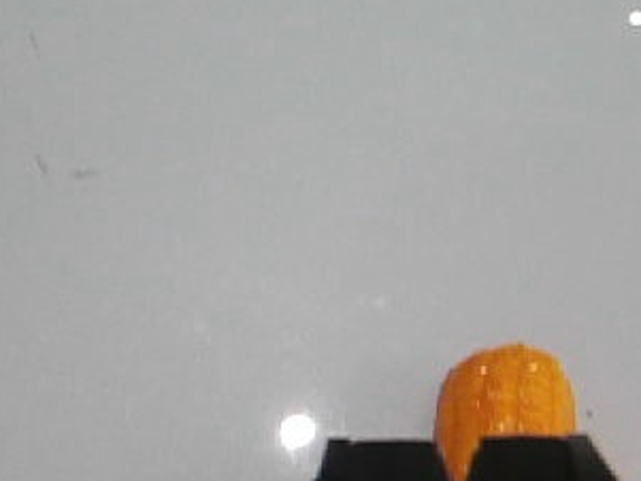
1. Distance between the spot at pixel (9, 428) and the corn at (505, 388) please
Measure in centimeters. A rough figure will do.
18 cm
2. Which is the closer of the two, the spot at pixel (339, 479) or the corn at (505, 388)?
The spot at pixel (339, 479)
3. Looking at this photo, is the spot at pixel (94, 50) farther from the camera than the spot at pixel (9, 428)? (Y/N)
Y
